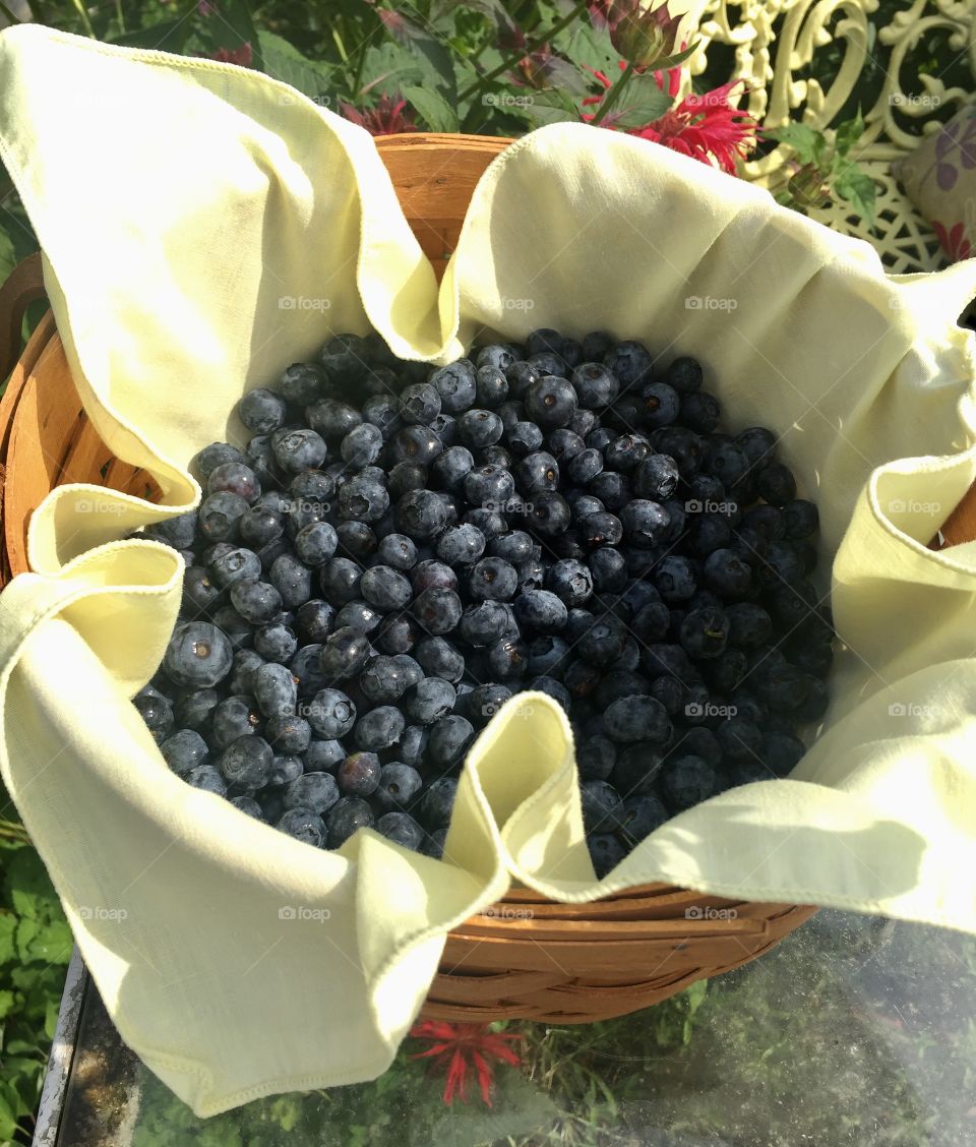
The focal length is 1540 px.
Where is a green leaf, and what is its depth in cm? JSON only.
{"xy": [422, 50], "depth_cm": 53.7}
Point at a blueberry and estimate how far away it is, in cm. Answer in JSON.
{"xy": [197, 655], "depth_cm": 43.4}
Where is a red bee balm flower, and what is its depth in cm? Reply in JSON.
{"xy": [695, 123], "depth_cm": 51.2}
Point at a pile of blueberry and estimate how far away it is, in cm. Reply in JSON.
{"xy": [485, 588], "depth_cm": 44.4}
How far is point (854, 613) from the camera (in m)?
0.436
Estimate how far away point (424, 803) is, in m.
0.424
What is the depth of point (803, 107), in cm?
66.1
